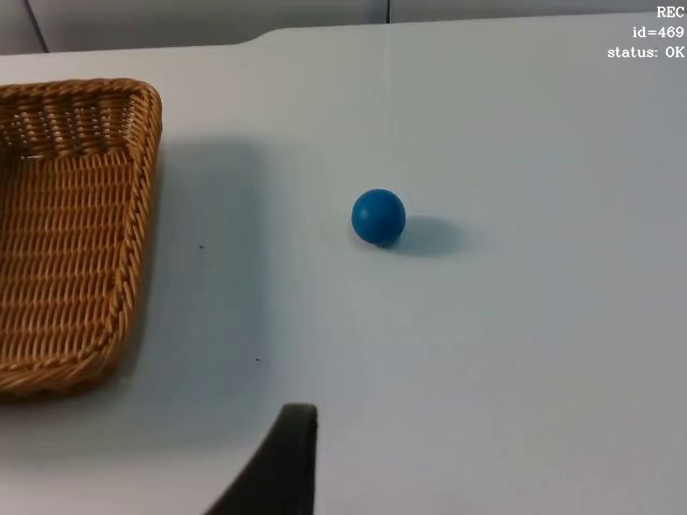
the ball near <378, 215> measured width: 4.2cm
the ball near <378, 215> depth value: 48.8cm
